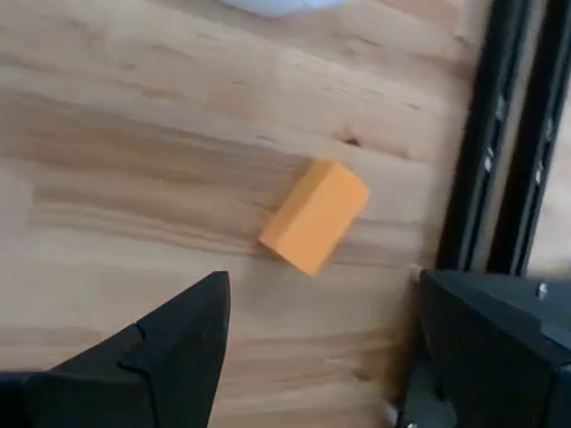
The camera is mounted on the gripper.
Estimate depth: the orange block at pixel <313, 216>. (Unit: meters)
0.223 meters

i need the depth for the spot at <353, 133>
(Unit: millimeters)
262 millimeters

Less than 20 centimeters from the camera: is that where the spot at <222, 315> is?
Yep

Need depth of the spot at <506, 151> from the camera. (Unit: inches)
11.8 inches

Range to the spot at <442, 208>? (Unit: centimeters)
29.8 centimeters

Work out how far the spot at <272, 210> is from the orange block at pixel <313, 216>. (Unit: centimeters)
3.3 centimeters

